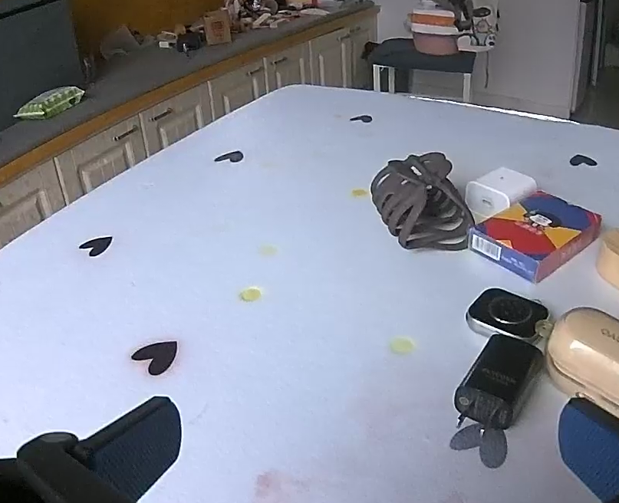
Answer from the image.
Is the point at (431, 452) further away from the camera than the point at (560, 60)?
No
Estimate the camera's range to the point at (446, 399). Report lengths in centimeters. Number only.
28.6
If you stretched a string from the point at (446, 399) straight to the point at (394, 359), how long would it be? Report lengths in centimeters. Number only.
4.1
